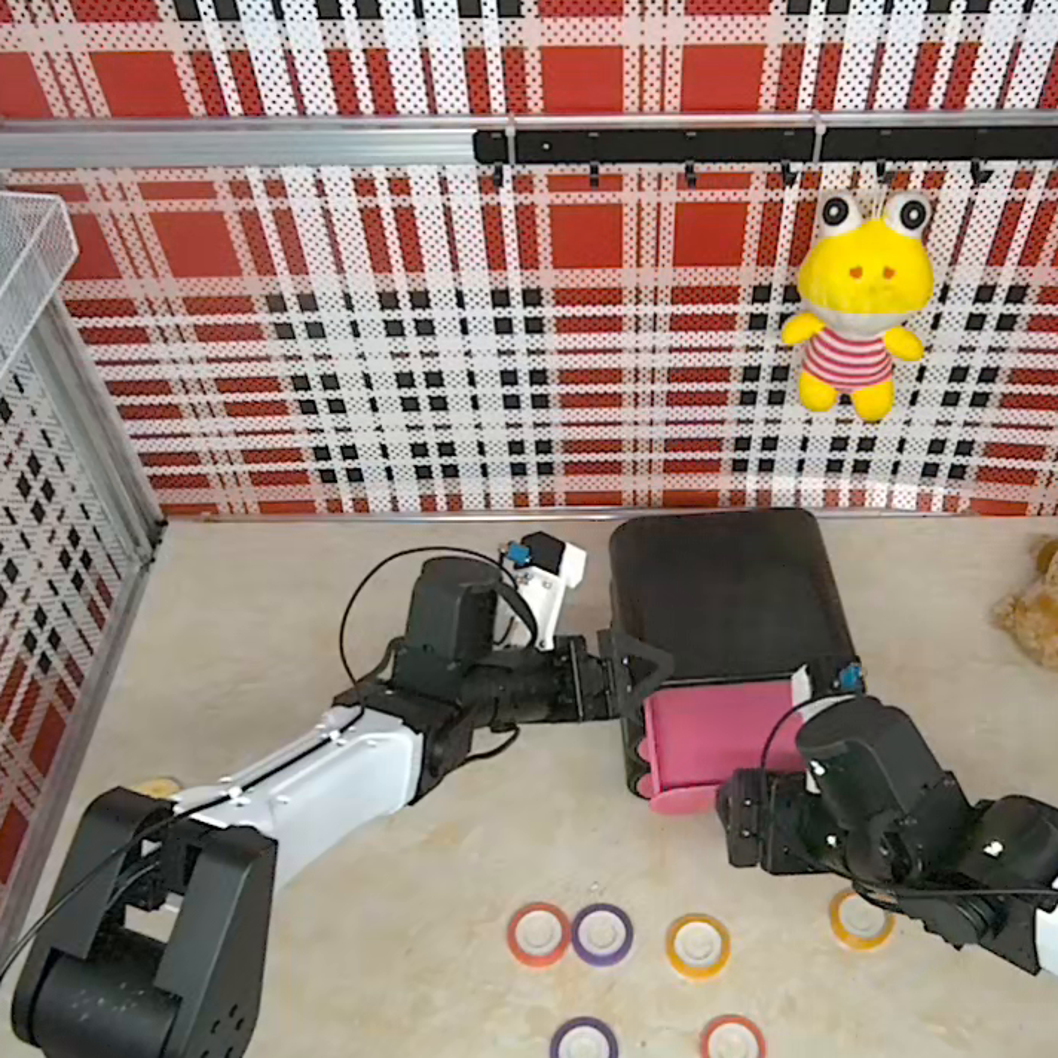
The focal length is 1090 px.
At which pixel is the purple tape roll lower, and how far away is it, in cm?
(584, 1049), 86.6 cm
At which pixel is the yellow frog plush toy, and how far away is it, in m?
(864, 286), 0.937 m
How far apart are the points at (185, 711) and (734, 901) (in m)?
0.57
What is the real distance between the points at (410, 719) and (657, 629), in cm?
29.4
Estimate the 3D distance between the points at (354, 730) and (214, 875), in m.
0.17
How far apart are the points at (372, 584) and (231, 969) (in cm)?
35.7
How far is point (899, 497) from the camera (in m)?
1.29
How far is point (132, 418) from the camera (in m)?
1.18
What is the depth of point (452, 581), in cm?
73.8
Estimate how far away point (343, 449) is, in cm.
122.7
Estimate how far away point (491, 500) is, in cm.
128.9
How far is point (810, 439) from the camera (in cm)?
123.0
